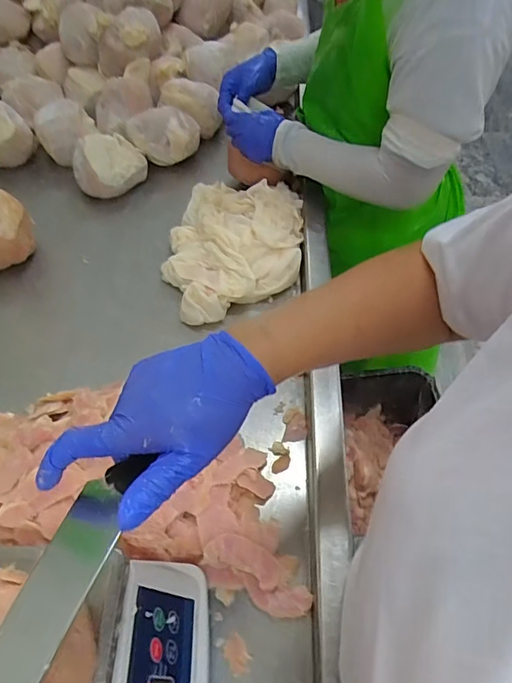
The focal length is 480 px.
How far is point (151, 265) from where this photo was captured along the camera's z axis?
2.651 ft

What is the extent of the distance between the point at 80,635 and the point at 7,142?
3.010 feet

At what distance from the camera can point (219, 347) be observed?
13.11 inches

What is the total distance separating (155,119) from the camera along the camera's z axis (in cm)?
94.5

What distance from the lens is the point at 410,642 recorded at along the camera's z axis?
0.775 feet

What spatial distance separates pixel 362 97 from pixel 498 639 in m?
0.757

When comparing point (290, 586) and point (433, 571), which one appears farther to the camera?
point (290, 586)

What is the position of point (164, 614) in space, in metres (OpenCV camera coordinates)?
(-0.079, 0.236, 0.410)

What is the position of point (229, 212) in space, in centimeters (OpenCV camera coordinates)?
(-4.5, -21.6, 80.3)

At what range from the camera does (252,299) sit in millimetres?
728

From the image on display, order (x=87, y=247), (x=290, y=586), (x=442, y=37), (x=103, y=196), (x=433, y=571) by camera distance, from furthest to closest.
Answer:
(x=103, y=196)
(x=87, y=247)
(x=442, y=37)
(x=290, y=586)
(x=433, y=571)

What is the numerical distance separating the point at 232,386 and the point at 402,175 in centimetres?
49.5

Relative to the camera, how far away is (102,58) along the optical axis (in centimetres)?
106.6

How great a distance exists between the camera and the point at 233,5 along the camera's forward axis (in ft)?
4.180

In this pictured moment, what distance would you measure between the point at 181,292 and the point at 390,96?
1.307ft

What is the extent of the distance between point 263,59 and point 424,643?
926 mm

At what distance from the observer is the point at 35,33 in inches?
45.88

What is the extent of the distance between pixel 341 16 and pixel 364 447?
82.5 centimetres

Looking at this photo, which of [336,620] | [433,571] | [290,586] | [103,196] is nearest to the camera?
[433,571]

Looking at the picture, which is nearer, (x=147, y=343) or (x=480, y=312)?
(x=480, y=312)

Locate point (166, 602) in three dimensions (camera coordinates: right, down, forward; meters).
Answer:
(-0.079, 0.230, 0.419)

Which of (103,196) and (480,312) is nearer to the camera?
(480,312)

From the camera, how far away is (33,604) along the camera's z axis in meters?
0.278
